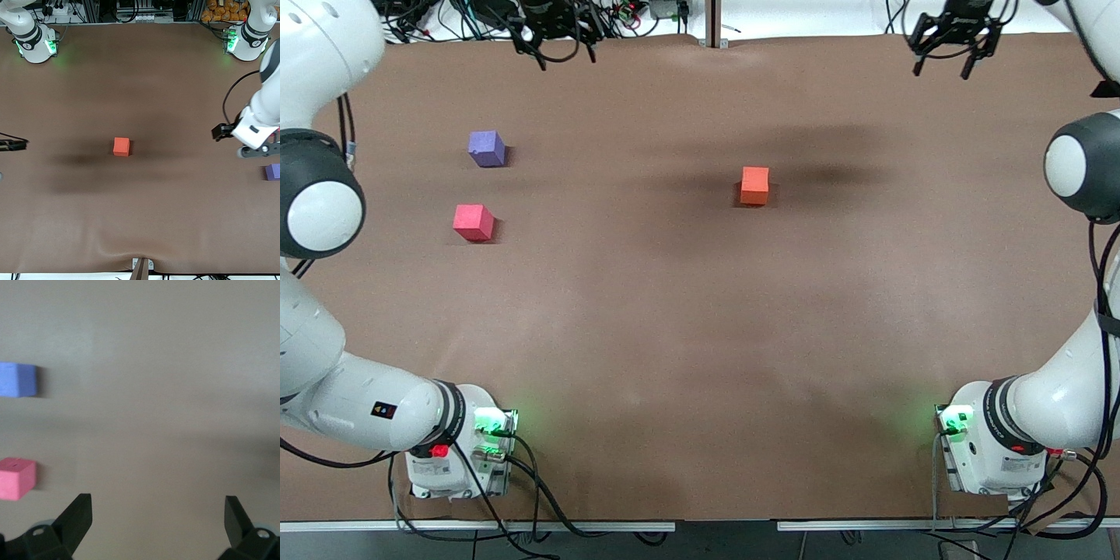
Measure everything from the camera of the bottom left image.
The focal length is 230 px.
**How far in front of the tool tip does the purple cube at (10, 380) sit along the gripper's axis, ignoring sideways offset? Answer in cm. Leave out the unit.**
23.4

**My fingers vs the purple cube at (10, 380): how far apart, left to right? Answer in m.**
left: 0.271

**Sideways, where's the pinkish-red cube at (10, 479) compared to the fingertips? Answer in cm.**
left: 29.9

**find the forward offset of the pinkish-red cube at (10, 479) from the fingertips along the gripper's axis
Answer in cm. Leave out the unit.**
25.7

